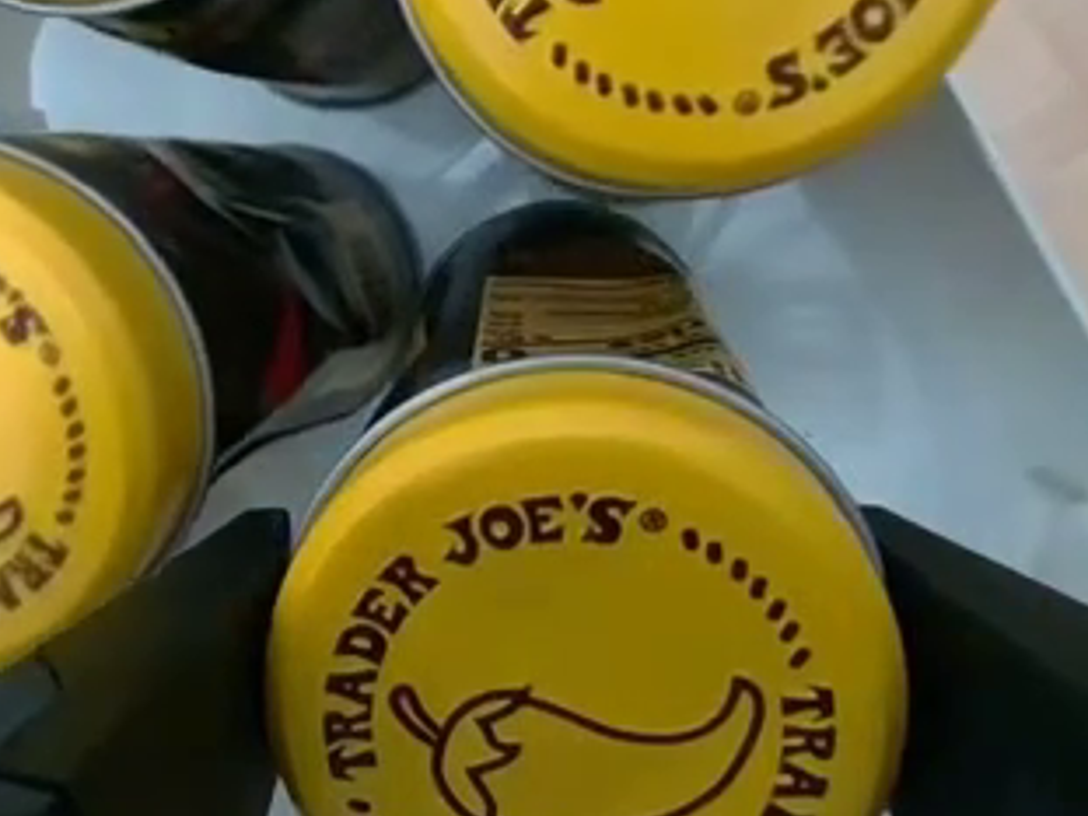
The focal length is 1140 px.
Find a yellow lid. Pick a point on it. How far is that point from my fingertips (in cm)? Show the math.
Where the fingertips would meet: pixel (555, 578), depth ≈ 11.0 cm
Yellow lid: pixel (592, 670), depth ≈ 8.3 cm
Forward = object depth - fingertip depth = 8.3 - 11.0 = -2.7 cm
Right of the fingertips ≈ 0.0 cm
Down from the fingertips ≈ 0.2 cm
Straight-line distance = √(forward² + right² + down²) = √((-2.7)² + 0.0² + 0.2²) = 2.7 cm
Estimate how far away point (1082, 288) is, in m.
0.188
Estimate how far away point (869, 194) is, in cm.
19.0
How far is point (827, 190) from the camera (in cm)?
19.0
